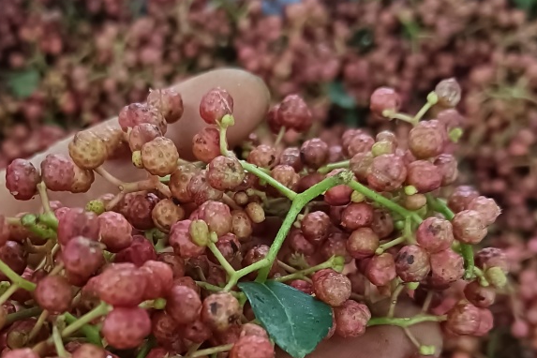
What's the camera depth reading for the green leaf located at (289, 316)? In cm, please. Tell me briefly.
Approximately 17.4 centimetres.
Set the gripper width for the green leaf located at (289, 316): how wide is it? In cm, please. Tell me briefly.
Around 0.8 centimetres, I'd say.
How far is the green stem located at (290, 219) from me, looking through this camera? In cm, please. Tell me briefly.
Its depth is about 17.5 centimetres.
